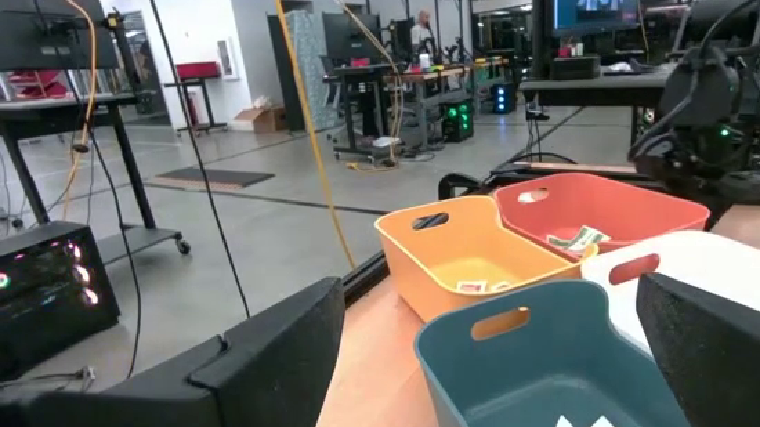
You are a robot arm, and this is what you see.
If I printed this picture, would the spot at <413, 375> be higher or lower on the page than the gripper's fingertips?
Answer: lower
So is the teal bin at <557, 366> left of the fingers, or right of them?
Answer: right
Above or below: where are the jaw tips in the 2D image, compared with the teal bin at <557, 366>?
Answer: above
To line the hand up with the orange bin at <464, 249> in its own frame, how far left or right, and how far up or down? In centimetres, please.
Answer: right by 1.1 centimeters, down by 17.3 centimeters
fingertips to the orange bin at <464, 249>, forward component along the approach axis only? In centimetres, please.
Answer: 39.9 centimeters
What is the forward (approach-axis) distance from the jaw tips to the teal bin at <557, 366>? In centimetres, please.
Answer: 18.4 centimeters
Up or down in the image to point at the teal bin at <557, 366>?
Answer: down
